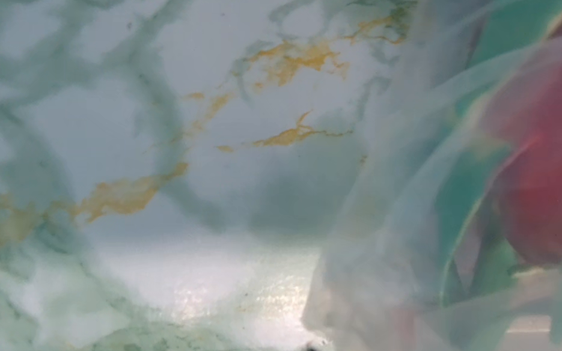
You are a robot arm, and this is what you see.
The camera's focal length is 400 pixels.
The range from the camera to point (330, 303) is 5.7 in.
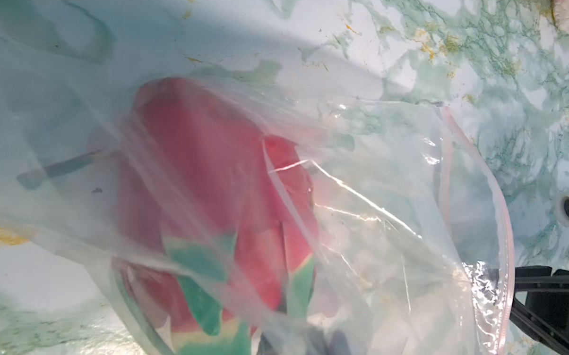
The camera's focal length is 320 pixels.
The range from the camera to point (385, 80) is 10.7 in.
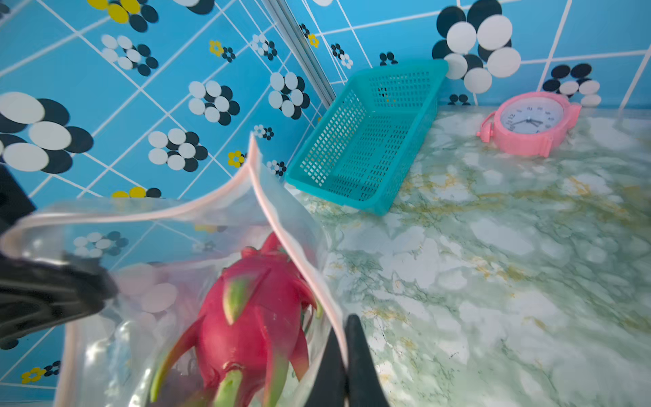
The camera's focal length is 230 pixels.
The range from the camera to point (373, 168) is 21.7 in.
